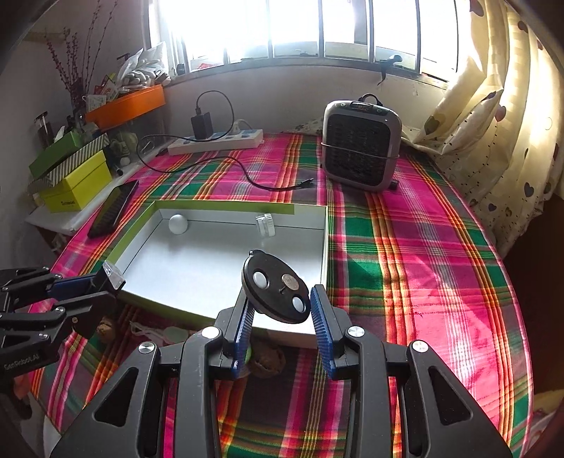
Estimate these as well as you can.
The extra depth of the spot at pixel (243, 106) over the spot at pixel (259, 294) is 45 cm.
The extra depth of the spot at pixel (308, 65) over the spot at pixel (390, 338) is 29 cm.
The extra depth of the spot at pixel (307, 109) over the spot at pixel (451, 262) is 32 cm.
Measured from the camera, the spot at pixel (301, 57) is 43 cm away.
Measured point to point, the spot at pixel (390, 338) and the spot at pixel (451, 262) are 13 cm apart.
